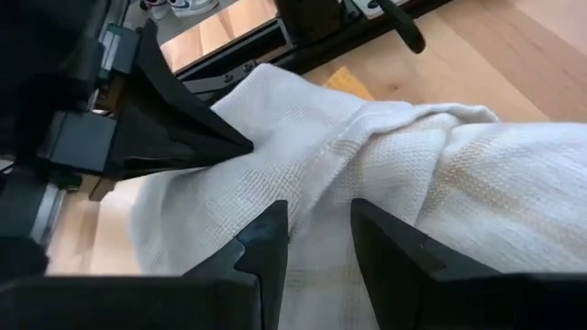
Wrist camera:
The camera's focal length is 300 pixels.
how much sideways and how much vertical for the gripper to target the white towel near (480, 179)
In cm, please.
Slide 6.4 cm right and 0.9 cm up.
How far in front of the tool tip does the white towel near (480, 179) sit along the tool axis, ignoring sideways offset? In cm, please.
About 1.1 cm.
